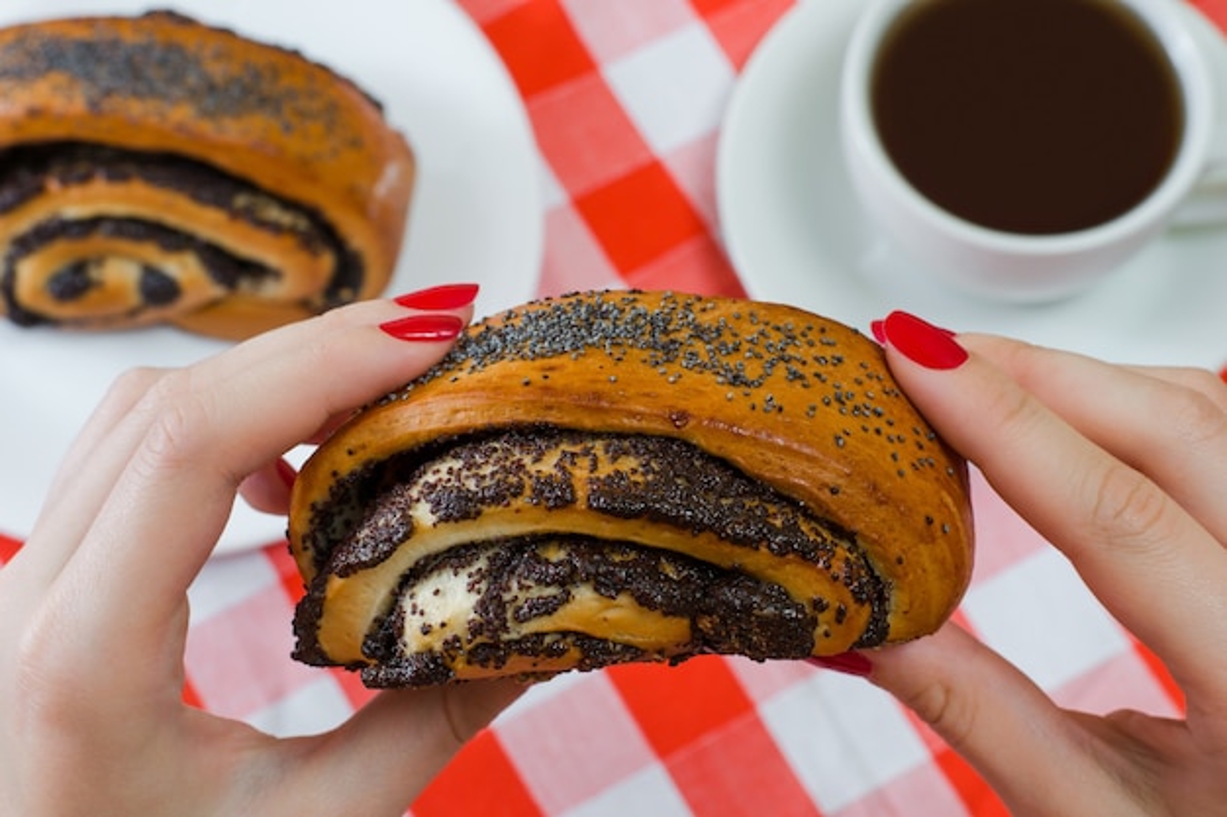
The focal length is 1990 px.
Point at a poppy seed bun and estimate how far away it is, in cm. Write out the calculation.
Position in the image: (630, 498)
Opposite edges: (289, 533), (965, 469)
Apparent size = √((965 - 289)² + (533 - 469)²) = 679 px
Actual size ≈ 11.0 cm
Depth = focal length × actual size / apparent size = 1990 × 11.0 / 679 = 32.2 cm
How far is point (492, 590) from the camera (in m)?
0.322
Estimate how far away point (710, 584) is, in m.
0.324
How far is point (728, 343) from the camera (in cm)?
32.9
